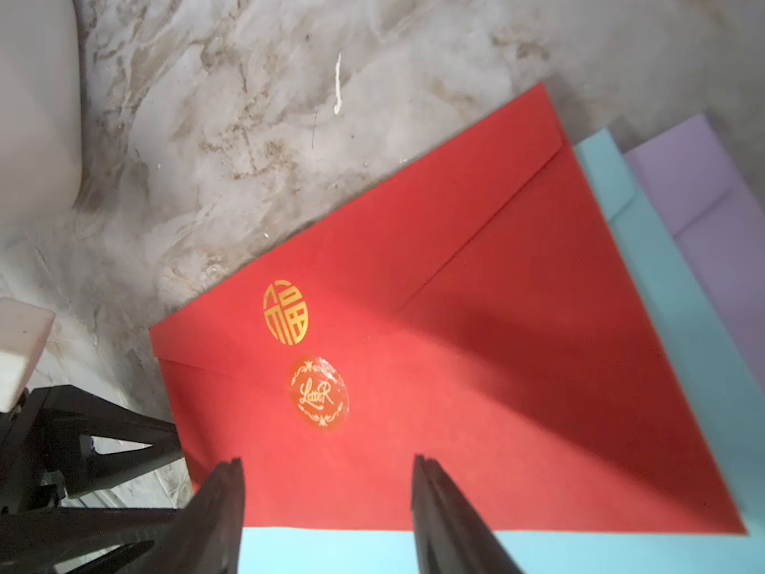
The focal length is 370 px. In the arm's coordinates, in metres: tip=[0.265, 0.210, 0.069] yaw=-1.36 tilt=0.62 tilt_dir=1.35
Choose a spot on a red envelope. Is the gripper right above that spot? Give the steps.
Red envelope: at (441, 326)
Spot straight below the gripper: (400, 393)
Error right in the picture: about 0.012 m
Error up in the picture: about 0.025 m
Picture right, in the arm's axes = (cos(yaw), sin(yaw)) = (cos(-1.36), sin(-1.36)) = (0.209, -0.978)
Picture up, in the arm's axes = (-sin(yaw), cos(yaw)) = (0.978, 0.209)
Move = error right * picture right + error up * picture up = 0.012 * (0.209, -0.978) + 0.025 * (0.978, 0.209) = (0.027, -0.007) m
New position = tip + move = (0.265, 0.210) + (0.027, -0.007) = (0.292, 0.203) m
Distance to move = sqrt(0.027^2 + (-0.007)^2) = 0.028 m
Lined up (within 0.02 m)? 0.028 >= 0.02, so no
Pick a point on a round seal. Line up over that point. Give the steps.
Round seal: at (319, 388)
Spot straight below the gripper: (400, 393)
Error right in the picture: about -0.035 m
Error up in the picture: about -0.009 m
Picture right, in the arm's axes = (cos(yaw), sin(yaw)) = (cos(-1.36), sin(-1.36)) = (0.209, -0.978)
Picture up, in the arm's axes = (-sin(yaw), cos(yaw)) = (0.978, 0.209)
Move = error right * picture right + error up * picture up = -0.035 * (0.209, -0.978) + (-0.009) * (0.978, 0.209) = (-0.016, 0.032) m
New position = tip + move = (0.265, 0.210) + (-0.016, 0.032) = (0.249, 0.242) m
Distance to move = sqrt((-0.016)^2 + 0.032^2) = 0.036 m
Lined up already (within 0.02 m)? 0.036 >= 0.02, so no
